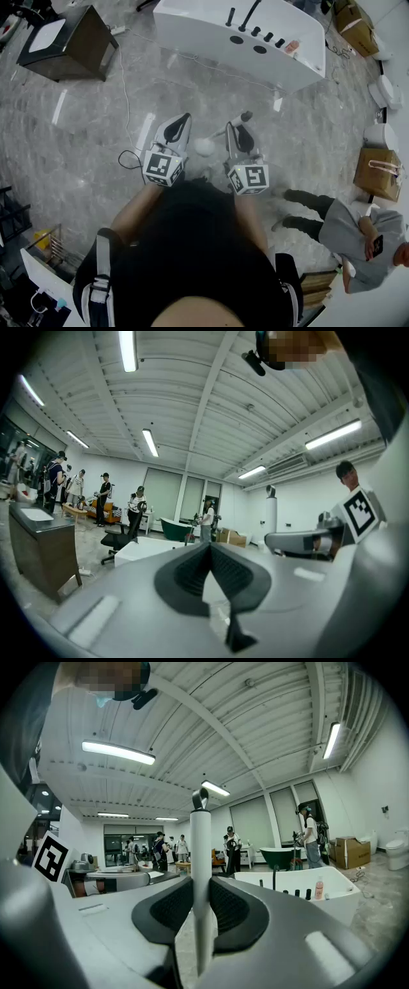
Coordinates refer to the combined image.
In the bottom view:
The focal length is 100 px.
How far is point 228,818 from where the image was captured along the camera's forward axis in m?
4.382

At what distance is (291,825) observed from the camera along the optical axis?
9.102 ft

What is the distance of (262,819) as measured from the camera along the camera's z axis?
11.390ft

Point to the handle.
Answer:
(200, 847)

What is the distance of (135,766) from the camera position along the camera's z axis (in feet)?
5.513

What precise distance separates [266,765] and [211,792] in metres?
1.986

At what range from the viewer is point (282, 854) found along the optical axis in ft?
7.570

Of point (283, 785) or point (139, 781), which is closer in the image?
point (139, 781)

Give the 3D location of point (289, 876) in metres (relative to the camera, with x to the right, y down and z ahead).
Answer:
(1.113, 0.660, 0.995)

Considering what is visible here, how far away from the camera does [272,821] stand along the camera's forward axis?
3.150 m

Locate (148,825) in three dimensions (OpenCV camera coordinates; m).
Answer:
(-2.957, -0.020, 4.894)

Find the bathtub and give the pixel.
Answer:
[335,896]

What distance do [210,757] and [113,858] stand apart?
5780 mm

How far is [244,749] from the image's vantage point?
5.649 ft

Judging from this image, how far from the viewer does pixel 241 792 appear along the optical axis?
373.2 cm

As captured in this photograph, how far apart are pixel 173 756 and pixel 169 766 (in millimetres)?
300

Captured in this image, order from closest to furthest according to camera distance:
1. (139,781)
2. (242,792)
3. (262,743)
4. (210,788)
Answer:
1. (262,743)
2. (139,781)
3. (210,788)
4. (242,792)

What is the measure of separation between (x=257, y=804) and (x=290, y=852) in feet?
6.867

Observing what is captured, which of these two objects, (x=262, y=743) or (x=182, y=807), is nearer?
(x=262, y=743)
